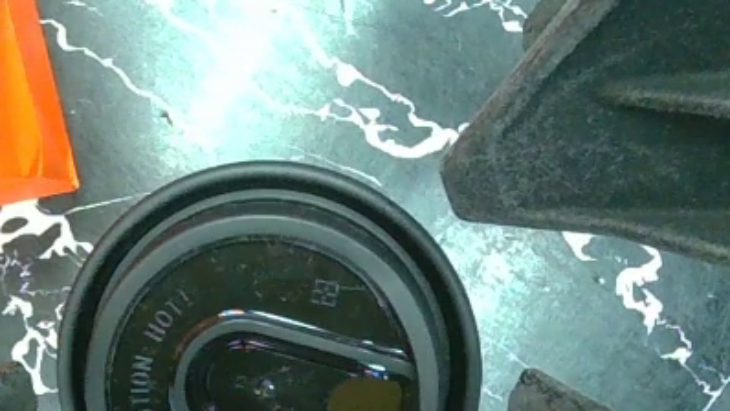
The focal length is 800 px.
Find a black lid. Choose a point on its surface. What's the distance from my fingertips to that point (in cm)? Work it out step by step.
Where the fingertips would meet: at (269, 381), depth ≈ 14.9 cm
Black lid: at (272, 353), depth ≈ 15.3 cm
Forward = object depth − fingertip depth = 15.3 − 14.9 = 0.4 cm
Right of the fingertips ≈ 0.0 cm
Down from the fingertips ≈ -0.5 cm
Total distance = √(forward² + right² + down²) = √(0.4² + 0.0² + (-0.5)²) = 0.6 cm
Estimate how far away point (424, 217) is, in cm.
27.9
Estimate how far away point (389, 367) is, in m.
0.152
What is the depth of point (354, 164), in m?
0.277
